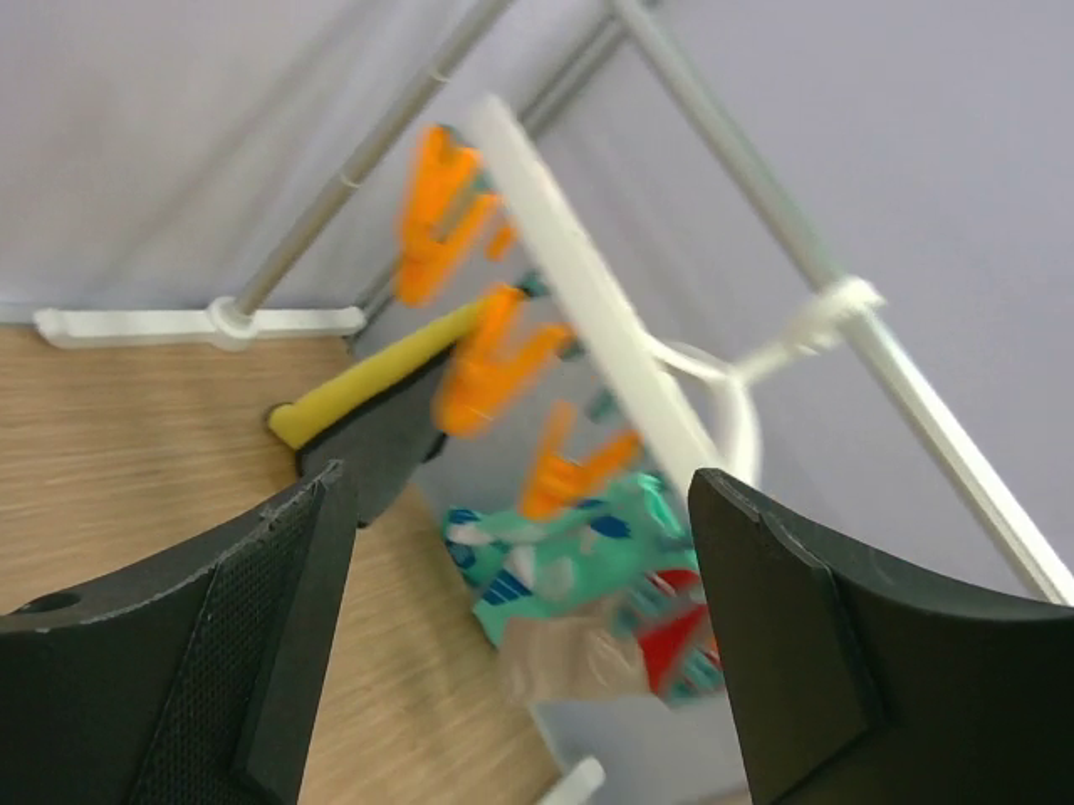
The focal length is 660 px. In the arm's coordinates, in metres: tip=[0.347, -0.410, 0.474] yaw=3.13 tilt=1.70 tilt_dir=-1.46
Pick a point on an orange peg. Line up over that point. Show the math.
Orange peg: pixel (561, 482)
Where the gripper would land: below the image
Offset right in the image ≈ 0.065 m
Offset up in the image ≈ 0.080 m
Image right, in the arm's axes = (cos(yaw), sin(yaw)) = (cos(3.13), sin(3.13)) = (-1.000, 0.012)
Image up, in the arm's axes = (-sin(yaw), cos(yaw)) = (-0.012, -1.000)
Move = offset right * image right + offset up * image up = 0.065 * (-1.000, 0.012) + 0.080 * (-0.012, -1.000) = (-0.066, -0.079) m
Target = tip + move = (0.347, -0.410) + (-0.066, -0.079) = (0.281, -0.489) m
Distance to move = sqrt((-0.066)^2 + (-0.079)^2) = 0.103 m
Lined up before moving (within 0.02 m)? 0.103 >= 0.02, so no
